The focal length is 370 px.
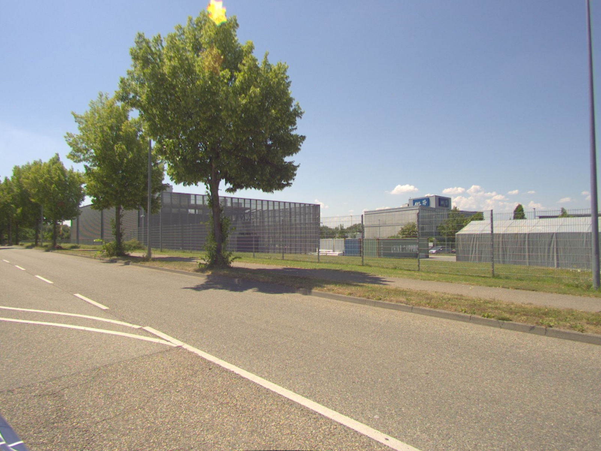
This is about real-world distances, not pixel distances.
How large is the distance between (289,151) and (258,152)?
47.8 inches

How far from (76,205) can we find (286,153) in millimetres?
30132

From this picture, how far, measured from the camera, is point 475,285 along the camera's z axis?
33.7ft

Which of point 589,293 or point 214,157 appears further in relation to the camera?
point 214,157

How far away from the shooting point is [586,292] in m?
8.85

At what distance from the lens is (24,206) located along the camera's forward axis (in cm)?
4004

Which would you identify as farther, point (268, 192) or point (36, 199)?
point (36, 199)

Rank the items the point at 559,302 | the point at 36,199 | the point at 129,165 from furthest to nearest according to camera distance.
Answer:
the point at 36,199 → the point at 129,165 → the point at 559,302

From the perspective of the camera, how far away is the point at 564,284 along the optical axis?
1039cm

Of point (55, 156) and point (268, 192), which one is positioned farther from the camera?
point (55, 156)

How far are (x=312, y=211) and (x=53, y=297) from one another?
62229mm

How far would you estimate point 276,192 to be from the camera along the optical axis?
14007mm

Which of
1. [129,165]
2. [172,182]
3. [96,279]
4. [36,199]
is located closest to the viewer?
[96,279]

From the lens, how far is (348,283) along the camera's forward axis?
9951mm

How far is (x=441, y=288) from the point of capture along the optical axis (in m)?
9.61

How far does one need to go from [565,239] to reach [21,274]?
36.6m

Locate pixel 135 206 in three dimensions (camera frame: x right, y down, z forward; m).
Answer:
(-9.61, -1.09, 21.28)

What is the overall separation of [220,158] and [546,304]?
381 inches

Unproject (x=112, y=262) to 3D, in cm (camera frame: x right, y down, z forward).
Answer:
(-959, 183, 1866)

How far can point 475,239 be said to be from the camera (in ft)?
119

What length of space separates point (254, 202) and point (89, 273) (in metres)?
46.9

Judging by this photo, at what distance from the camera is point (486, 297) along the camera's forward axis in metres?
8.23

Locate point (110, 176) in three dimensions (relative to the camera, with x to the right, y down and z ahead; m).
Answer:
(-10.00, -2.51, 19.22)
